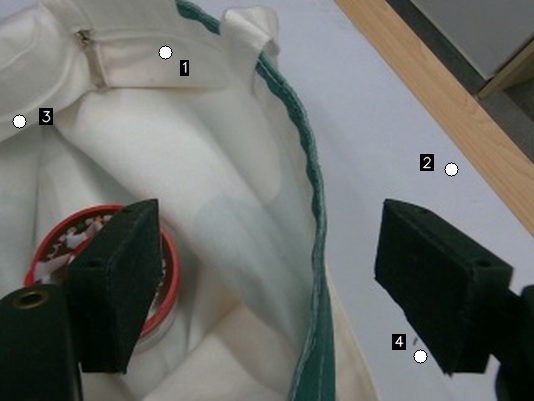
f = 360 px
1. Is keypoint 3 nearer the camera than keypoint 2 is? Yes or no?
yes
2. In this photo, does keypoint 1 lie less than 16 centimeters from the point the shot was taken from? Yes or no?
no
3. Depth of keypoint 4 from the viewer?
24.8 centimeters
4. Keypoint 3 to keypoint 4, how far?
28.4 centimeters
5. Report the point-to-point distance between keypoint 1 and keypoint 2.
25.8 centimeters
